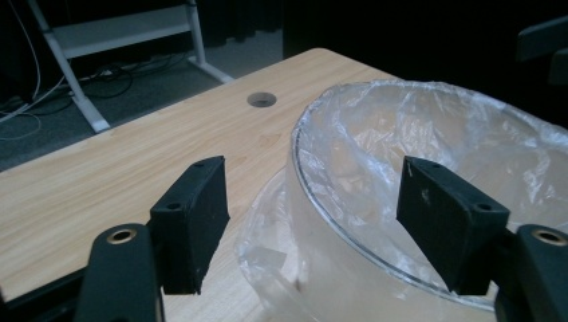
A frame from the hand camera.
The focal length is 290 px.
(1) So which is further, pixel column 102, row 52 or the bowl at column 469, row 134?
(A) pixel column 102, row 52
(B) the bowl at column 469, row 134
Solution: A
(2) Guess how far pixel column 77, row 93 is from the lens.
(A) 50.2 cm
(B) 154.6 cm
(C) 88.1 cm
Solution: B
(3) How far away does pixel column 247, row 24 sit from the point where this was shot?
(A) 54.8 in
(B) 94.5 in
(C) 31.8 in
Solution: B
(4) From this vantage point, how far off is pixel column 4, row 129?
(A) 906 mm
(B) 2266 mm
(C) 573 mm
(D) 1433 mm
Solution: D
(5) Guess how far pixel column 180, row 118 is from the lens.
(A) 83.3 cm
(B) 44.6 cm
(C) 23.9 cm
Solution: B
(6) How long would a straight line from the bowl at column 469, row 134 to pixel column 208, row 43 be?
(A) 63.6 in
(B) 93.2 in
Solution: B
